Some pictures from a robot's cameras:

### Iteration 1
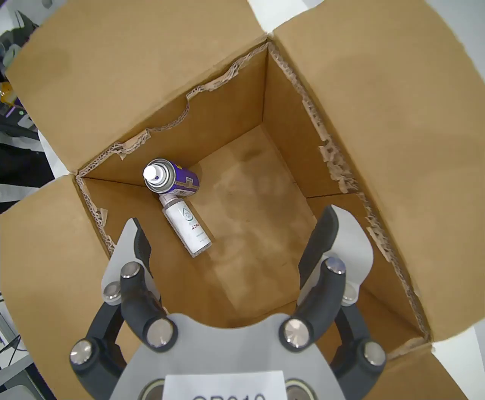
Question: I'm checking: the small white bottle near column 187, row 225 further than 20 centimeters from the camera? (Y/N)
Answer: Y

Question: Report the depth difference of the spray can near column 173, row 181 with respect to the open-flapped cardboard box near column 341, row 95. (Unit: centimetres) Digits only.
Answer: 8.5

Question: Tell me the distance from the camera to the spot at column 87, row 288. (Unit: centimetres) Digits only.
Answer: 16.6

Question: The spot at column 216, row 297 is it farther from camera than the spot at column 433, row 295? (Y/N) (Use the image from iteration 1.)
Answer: Y


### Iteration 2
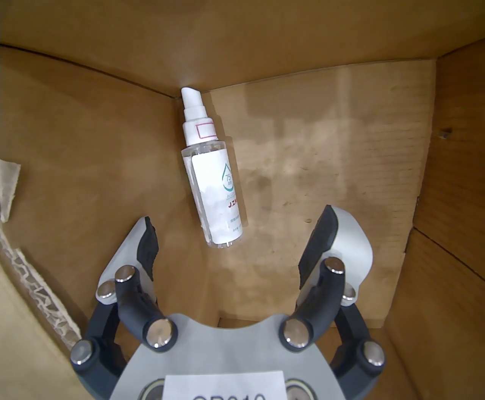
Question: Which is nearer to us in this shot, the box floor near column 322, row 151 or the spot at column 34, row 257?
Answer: spot at column 34, row 257

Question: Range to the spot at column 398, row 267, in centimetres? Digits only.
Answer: 19.1

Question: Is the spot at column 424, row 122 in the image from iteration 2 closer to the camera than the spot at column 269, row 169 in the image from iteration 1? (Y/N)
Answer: Y

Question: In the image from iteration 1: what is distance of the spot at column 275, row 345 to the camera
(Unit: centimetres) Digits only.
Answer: 5.6


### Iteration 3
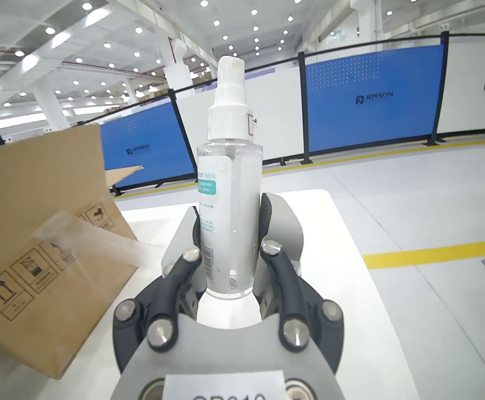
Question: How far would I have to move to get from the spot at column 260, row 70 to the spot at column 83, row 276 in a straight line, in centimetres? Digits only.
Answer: 258.9


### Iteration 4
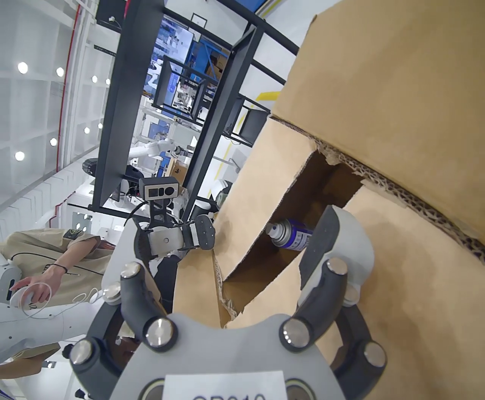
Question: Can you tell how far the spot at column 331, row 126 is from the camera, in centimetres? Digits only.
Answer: 15.3

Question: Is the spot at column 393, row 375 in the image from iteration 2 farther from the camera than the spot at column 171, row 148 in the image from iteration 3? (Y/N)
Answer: N

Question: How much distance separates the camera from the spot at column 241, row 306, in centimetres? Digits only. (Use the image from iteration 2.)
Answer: 25.4

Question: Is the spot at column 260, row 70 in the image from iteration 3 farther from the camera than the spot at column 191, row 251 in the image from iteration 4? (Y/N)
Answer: Y

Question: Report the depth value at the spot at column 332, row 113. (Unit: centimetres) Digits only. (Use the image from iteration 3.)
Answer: 207.0

